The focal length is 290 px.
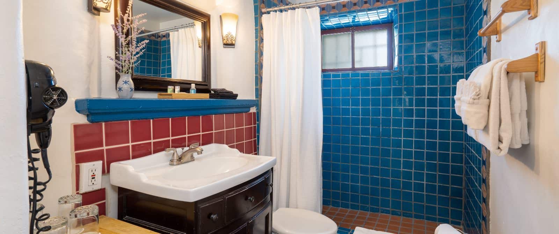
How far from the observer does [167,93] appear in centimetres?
167

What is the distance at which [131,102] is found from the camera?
1371mm

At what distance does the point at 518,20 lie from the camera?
1122mm

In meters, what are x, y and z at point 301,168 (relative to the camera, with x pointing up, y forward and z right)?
(-0.42, 2.33, 0.18)

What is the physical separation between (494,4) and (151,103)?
1.80 meters

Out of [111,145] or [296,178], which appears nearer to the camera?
[111,145]

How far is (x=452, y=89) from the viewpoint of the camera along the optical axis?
2.51 m

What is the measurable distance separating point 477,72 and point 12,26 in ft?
4.70

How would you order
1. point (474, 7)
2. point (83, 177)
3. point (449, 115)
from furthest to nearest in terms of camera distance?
1. point (449, 115)
2. point (474, 7)
3. point (83, 177)

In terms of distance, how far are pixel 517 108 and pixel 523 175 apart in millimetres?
292

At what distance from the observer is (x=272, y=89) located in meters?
2.40

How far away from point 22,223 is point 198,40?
1.79 meters

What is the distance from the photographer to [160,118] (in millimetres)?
1614

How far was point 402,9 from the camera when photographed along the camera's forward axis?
2.64 meters

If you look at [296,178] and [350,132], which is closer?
[296,178]

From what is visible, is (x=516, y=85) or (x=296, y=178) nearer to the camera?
(x=516, y=85)

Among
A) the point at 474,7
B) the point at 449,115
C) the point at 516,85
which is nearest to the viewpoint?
the point at 516,85

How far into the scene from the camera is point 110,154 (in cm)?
138

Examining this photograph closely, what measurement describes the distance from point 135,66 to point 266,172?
3.04 feet

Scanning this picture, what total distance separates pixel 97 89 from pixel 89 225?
0.67 m

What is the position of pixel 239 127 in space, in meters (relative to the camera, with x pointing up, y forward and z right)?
(-0.09, 2.34, -0.32)

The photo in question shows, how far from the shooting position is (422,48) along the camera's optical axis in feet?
8.52

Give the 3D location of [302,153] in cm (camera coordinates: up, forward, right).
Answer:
(-30, 233, 19)
